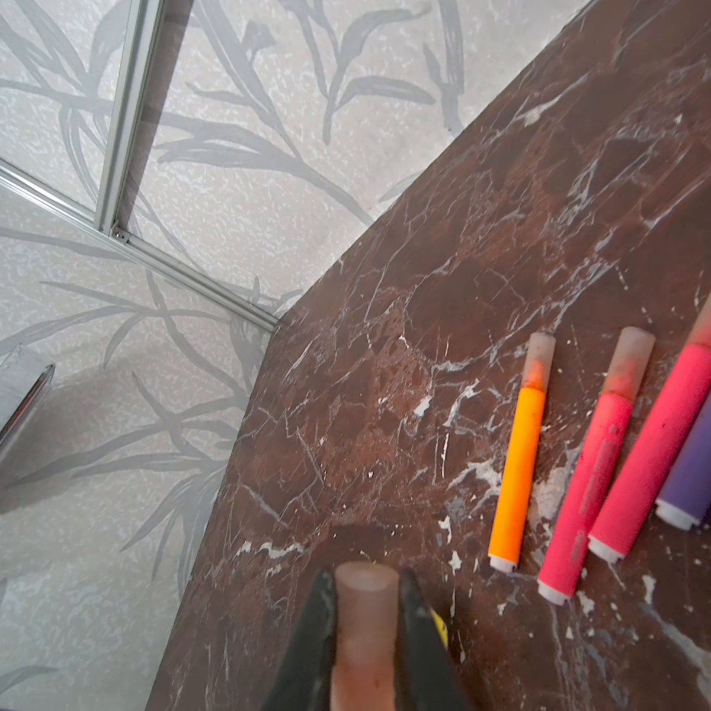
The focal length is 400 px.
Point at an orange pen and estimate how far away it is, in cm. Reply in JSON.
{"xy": [542, 344], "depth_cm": 25.4}
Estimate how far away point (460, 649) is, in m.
0.23
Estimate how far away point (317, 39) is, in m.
0.51
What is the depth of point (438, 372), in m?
0.35
